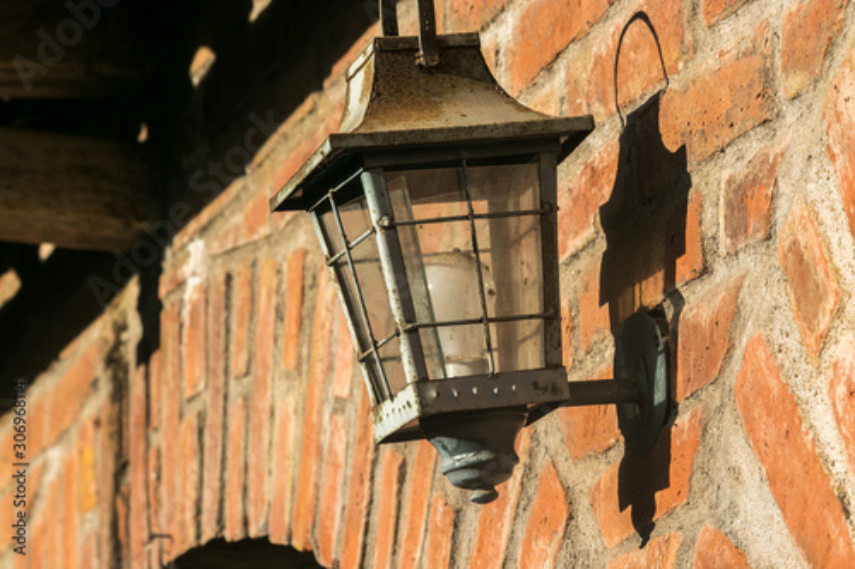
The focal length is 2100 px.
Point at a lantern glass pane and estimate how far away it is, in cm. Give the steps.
Location: (472, 265)
Edge pixels: (457, 168), (488, 371)
Apparent span = √((488 − 457)² + (371 − 168)²) = 205 px
Physical span ≈ 15.7 cm
Depth = focal length × physical span ÷ apparent span = 2100 × 15.7 ÷ 205 = 160.8 cm
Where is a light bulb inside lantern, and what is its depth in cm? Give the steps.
Location: (459, 306)
Edge pixels: (454, 252), (467, 375)
Apparent span = √((467 − 454)² + (375 − 252)²) = 124 px
Physical span ≈ 9.4 cm
Depth = focal length × physical span ÷ apparent span = 2100 × 9.4 ÷ 124 = 159.2 cm
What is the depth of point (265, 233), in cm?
241.0
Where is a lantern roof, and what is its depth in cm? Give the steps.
Location: (421, 110)
Edge pixels: (271, 199), (589, 117)
Apparent span = √((589 − 271)² + (199 − 117)²) = 328 px
Physical span ≈ 25.7 cm
Depth = focal length × physical span ÷ apparent span = 2100 × 25.7 ÷ 328 = 164.5 cm
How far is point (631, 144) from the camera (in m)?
1.76
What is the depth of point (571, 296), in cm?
183.2
